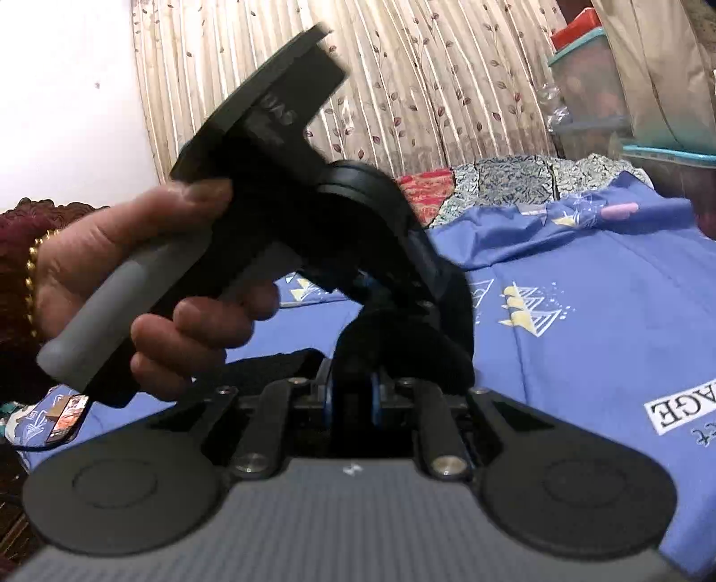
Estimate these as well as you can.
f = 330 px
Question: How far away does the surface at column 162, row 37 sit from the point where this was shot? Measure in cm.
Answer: 127.7

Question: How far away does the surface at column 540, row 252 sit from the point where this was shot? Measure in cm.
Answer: 55.3

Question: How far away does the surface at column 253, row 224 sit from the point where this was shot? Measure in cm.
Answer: 12.9

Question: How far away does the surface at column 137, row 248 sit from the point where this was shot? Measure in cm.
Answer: 11.7

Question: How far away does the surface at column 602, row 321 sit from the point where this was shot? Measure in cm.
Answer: 29.9

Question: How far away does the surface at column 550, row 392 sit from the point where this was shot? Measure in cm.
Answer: 24.3

